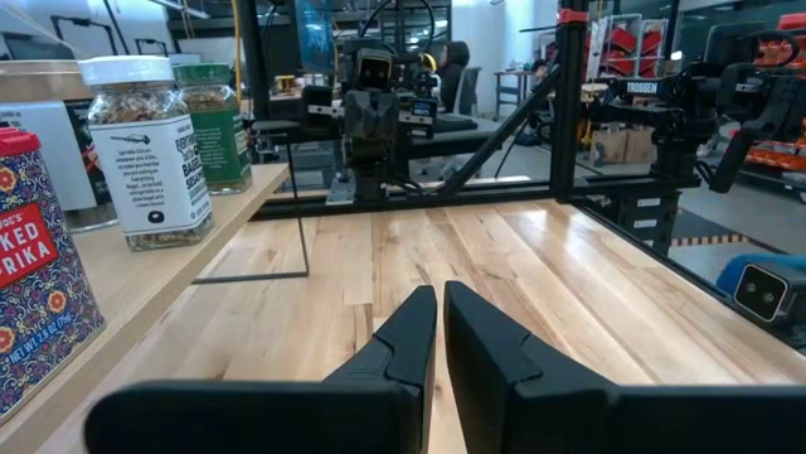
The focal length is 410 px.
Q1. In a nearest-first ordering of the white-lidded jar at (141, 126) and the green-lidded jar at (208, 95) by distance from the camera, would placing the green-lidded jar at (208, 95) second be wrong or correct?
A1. Correct

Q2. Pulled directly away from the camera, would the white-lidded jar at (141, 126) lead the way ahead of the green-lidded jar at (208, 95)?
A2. No

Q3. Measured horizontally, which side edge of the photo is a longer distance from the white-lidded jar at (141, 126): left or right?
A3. Right

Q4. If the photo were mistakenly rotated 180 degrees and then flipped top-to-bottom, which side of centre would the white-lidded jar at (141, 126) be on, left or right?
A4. Right

